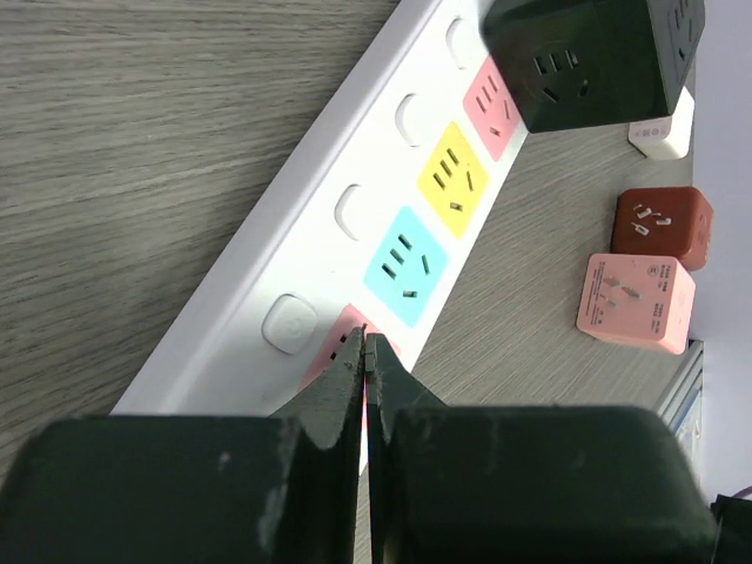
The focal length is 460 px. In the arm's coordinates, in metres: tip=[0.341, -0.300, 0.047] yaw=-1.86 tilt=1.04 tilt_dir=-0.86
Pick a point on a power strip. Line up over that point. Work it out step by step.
Power strip: pixel (388, 200)
Going straight down, the gripper lands at: (304, 328)
Offset right in the picture: about 0.012 m
Offset up in the picture: about 0.046 m
Picture right, in the arm's axes = (cos(yaw), sin(yaw)) = (cos(-1.86), sin(-1.86)) = (-0.285, -0.958)
Picture up, in the arm's axes = (-sin(yaw), cos(yaw)) = (0.958, -0.285)
Move = offset right * picture right + offset up * picture up = 0.012 * (-0.285, -0.958) + 0.046 * (0.958, -0.285) = (0.041, -0.025) m
Target = tip + move = (0.341, -0.300) + (0.041, -0.025) = (0.382, -0.325) m
Length of the move = sqrt(0.041^2 + (-0.025)^2) = 0.048 m
Lined up to begin with (within 0.02 m)? 0.048 >= 0.02, so no
